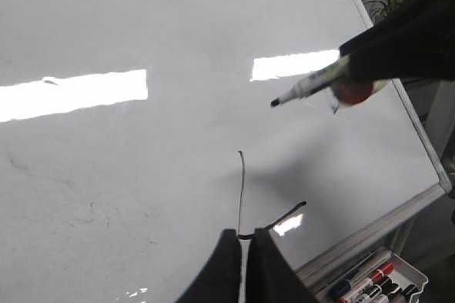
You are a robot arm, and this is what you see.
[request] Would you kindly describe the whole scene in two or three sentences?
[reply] A large, glossy whiteboard fills most of the view, with bright light reflections and a few thin dark lines on its surface. A marker with a dark tip is held out over the board from the upper right, next to something round and red. A light-coloured container of markers sits at the lower right, beside the board's edge.
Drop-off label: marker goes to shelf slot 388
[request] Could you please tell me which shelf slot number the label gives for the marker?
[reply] The label gives shelf slot 388.
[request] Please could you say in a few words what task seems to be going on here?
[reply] Drawing on a whiteboard with a marker
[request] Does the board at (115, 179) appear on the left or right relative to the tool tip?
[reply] left
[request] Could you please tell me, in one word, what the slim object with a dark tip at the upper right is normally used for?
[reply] Writing
